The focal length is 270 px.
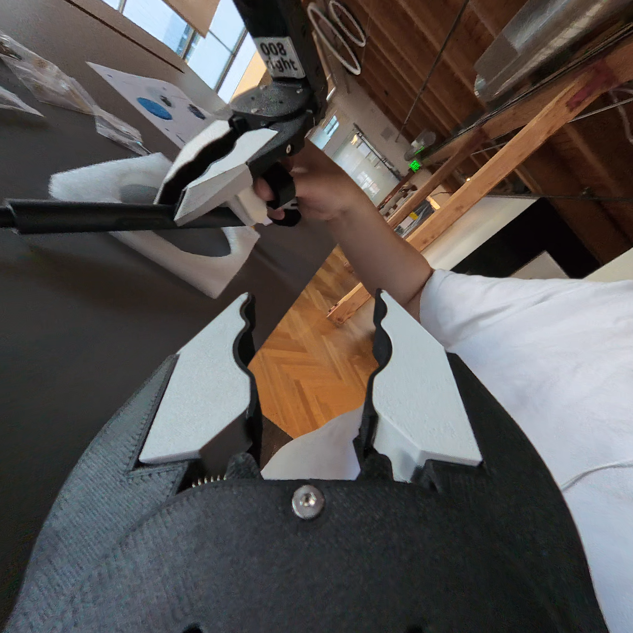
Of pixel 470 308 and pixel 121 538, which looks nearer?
pixel 121 538

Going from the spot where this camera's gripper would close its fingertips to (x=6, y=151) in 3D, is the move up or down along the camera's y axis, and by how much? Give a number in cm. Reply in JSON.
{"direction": "up", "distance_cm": 8.7}

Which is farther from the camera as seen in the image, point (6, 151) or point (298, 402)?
point (298, 402)

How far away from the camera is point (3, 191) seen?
146 millimetres

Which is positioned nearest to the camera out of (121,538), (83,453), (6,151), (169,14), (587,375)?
(121,538)

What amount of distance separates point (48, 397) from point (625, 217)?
524.6 centimetres

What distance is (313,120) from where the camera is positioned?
21.3cm

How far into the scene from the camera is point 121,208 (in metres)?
0.160

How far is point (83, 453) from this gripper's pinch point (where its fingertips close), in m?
0.121

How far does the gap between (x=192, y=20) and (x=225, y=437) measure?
5899 mm

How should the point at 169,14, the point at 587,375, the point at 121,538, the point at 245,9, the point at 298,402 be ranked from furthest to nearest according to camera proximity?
the point at 169,14, the point at 298,402, the point at 587,375, the point at 245,9, the point at 121,538

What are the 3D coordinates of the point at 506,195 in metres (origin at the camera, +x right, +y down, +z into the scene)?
(3.568, -2.258, 4.977)

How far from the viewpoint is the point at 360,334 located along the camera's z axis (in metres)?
3.542

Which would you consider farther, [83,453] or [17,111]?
[17,111]

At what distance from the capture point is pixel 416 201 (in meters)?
4.441

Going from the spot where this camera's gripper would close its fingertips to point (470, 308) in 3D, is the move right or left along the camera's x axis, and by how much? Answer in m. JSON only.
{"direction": "right", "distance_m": 0.194}

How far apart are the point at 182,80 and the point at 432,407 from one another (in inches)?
34.04

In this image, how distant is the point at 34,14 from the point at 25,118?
27.7 cm

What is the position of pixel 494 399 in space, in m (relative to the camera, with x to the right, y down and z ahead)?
(0.050, 0.023, 0.075)

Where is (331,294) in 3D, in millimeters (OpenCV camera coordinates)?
(219, -313, 3787)

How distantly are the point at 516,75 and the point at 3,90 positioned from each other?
3.598m

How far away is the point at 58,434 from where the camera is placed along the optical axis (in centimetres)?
9.9

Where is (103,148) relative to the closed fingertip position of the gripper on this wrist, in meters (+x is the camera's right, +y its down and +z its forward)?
(-0.188, -0.134, 0.082)

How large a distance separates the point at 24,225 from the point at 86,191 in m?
0.065

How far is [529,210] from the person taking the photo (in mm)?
4288

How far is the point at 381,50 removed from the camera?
4.955 m

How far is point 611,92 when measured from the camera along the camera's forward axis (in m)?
2.191
